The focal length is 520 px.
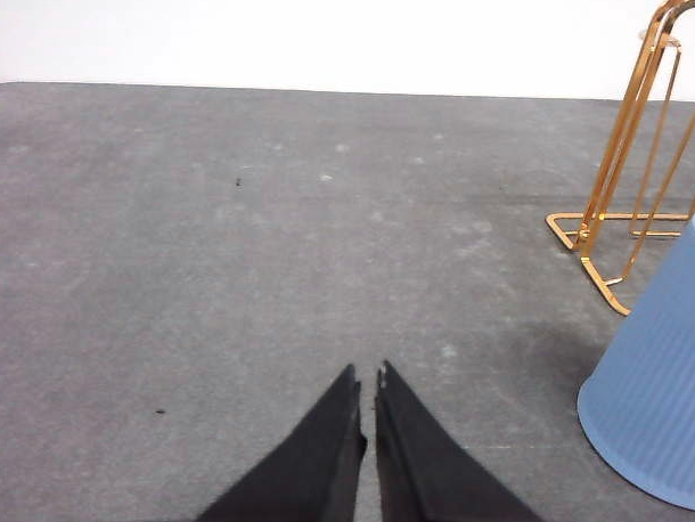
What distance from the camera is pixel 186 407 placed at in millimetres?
255

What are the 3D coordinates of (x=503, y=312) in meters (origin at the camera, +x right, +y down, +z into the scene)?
(0.097, 0.032, 0.320)

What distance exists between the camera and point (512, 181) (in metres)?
0.48

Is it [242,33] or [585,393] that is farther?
[242,33]

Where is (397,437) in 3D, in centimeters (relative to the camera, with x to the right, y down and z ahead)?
(0.9, 3.0, 9.0)

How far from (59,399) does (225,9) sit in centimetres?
53.5

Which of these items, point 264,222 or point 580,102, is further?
point 580,102

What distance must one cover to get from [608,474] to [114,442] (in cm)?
22.2

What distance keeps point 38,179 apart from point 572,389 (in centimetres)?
44.3

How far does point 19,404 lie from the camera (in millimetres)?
255

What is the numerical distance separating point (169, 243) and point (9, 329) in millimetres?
111

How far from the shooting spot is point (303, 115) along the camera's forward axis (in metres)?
0.61

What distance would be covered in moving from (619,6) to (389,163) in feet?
1.31

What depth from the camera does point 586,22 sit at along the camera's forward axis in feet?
2.14

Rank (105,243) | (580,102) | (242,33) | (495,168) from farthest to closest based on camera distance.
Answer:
1. (580,102)
2. (242,33)
3. (495,168)
4. (105,243)

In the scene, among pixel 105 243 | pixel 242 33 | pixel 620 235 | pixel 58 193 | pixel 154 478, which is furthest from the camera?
pixel 242 33

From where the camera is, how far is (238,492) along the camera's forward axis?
2.95 inches

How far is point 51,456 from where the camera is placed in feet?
0.76

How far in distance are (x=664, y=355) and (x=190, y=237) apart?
0.30 meters

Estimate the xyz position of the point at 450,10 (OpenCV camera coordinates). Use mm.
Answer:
(129, -313, 644)

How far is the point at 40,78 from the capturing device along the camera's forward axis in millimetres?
681

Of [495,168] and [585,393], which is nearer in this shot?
[585,393]

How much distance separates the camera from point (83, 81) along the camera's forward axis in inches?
26.95
